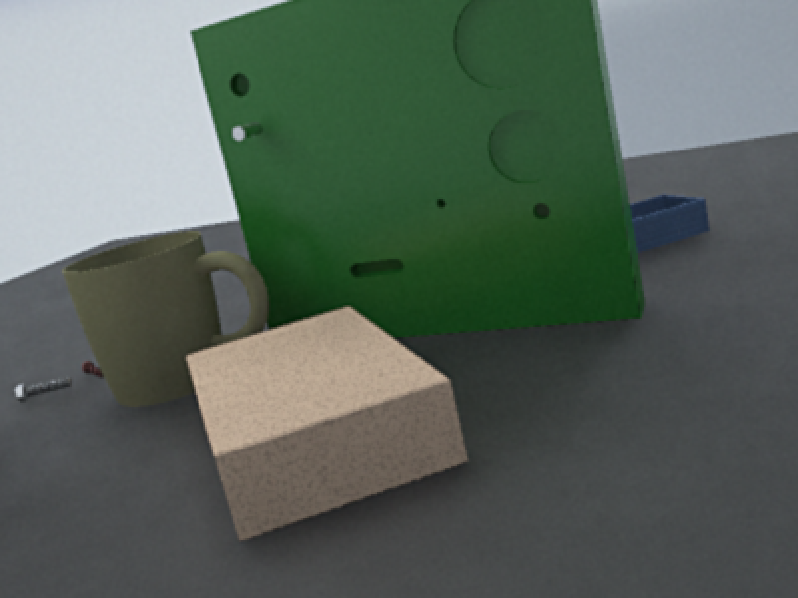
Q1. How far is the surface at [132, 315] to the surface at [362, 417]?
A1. Around 18.0 cm

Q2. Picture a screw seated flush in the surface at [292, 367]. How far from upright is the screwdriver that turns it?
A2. Around 0°

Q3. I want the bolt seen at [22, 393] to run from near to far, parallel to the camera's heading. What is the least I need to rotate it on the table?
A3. Around 85°

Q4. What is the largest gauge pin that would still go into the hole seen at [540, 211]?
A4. Around 0.8 cm

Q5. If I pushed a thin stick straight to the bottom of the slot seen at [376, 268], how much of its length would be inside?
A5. Around 0.9 cm

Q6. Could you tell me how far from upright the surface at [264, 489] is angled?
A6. Around 0°

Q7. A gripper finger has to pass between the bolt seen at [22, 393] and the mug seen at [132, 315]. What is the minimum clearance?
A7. Around 4.1 cm

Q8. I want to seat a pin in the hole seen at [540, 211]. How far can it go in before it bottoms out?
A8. Around 0.7 cm

